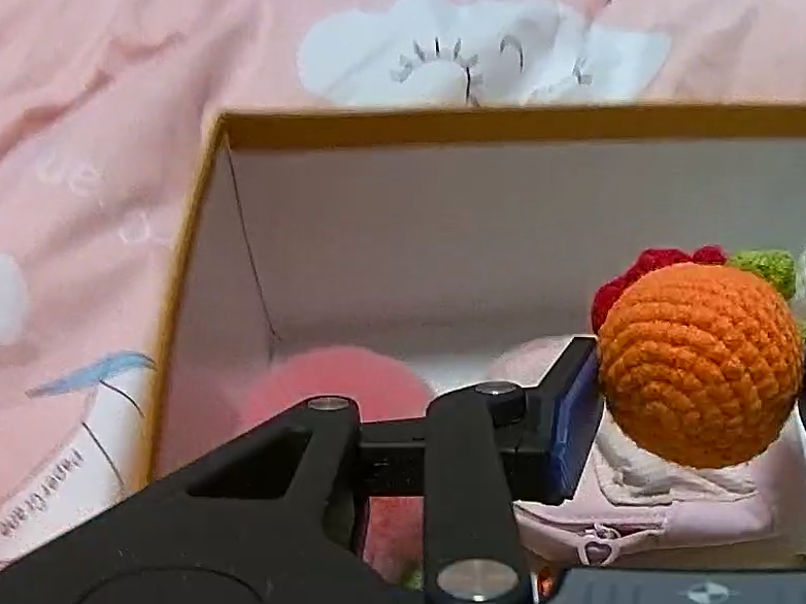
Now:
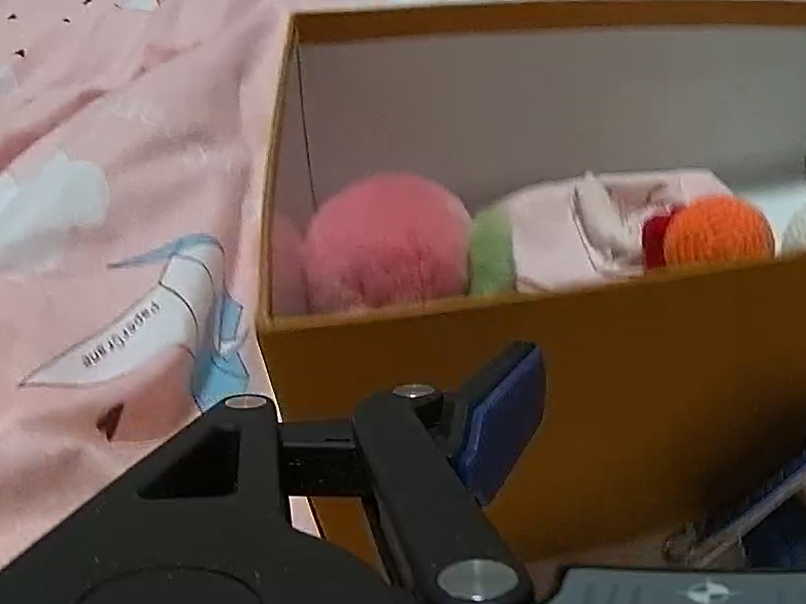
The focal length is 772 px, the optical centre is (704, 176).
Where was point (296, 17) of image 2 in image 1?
[224, 116]
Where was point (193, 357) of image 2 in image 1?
hidden
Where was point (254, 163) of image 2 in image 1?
hidden
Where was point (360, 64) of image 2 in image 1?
[312, 174]
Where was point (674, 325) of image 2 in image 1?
out of view
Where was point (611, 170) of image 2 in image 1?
hidden
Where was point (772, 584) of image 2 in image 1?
on the gripper
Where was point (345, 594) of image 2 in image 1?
on the gripper
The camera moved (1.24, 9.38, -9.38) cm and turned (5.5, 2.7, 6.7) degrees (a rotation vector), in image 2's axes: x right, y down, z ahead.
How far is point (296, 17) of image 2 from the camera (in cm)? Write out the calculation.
In image 1: (224, 116)
Lens distortion: too large to triangulate
Depth by eye: about 31.4 cm
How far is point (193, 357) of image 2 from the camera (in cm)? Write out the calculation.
In image 1: hidden, so can't triangulate
Depth by eye: about 27.0 cm
